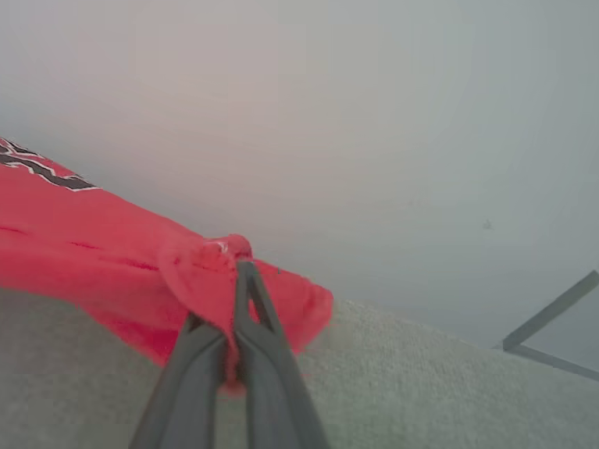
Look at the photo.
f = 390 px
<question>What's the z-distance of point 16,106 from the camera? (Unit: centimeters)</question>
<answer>32.0 centimeters</answer>
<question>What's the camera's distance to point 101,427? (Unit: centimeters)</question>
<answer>14.6 centimeters</answer>
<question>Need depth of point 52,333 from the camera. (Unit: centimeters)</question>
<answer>16.6 centimeters</answer>
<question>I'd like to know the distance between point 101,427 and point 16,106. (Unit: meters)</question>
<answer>0.325 meters</answer>
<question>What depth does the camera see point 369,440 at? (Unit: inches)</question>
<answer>7.2 inches</answer>
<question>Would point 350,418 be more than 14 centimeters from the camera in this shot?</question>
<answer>yes</answer>
